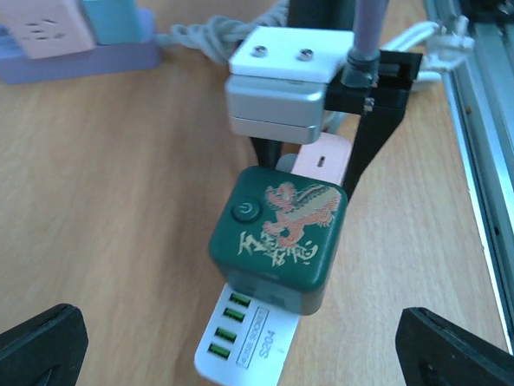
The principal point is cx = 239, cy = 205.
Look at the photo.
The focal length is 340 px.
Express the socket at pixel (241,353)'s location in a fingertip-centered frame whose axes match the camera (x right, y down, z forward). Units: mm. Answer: (0, 44, 82)
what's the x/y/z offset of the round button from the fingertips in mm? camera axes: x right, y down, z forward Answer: (2, -32, 62)
